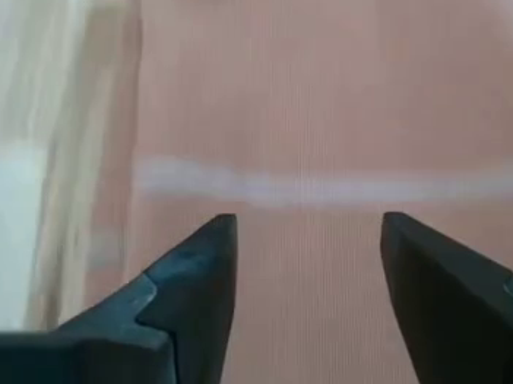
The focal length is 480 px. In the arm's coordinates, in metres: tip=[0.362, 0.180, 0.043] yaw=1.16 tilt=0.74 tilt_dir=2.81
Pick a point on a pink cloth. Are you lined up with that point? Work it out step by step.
Pink cloth: at (345, 88)
Where the gripper would land if lowered vertically: (313, 276)
Error right in the picture: about 0.015 m
Error up in the picture: about 0.073 m
Picture right, in the arm's axes = (cos(yaw), sin(yaw)) = (cos(1.16), sin(1.16)) = (0.399, 0.917)
Picture up, in the arm's axes = (-sin(yaw), cos(yaw)) = (-0.917, 0.399)
Move = error right * picture right + error up * picture up = 0.015 * (0.399, 0.917) + 0.073 * (-0.917, 0.399) = (-0.061, 0.043) m
New position = tip + move = (0.362, 0.180) + (-0.061, 0.043) = (0.301, 0.223) m
Length of the move = sqrt((-0.061)^2 + 0.043^2) = 0.075 m
Lined up (within 0.02 m)? 0.075 >= 0.02, so no
